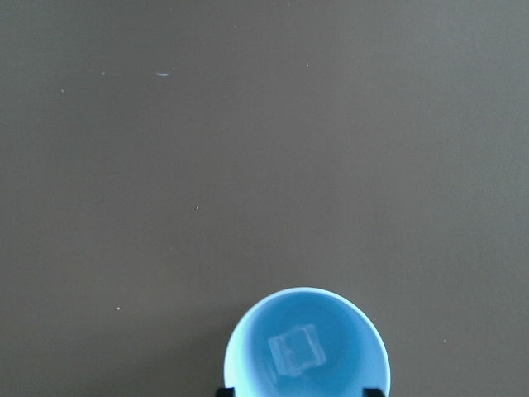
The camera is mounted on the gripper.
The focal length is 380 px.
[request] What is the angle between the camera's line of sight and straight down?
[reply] roughly 13°
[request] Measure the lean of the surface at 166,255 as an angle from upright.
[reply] roughly 90°
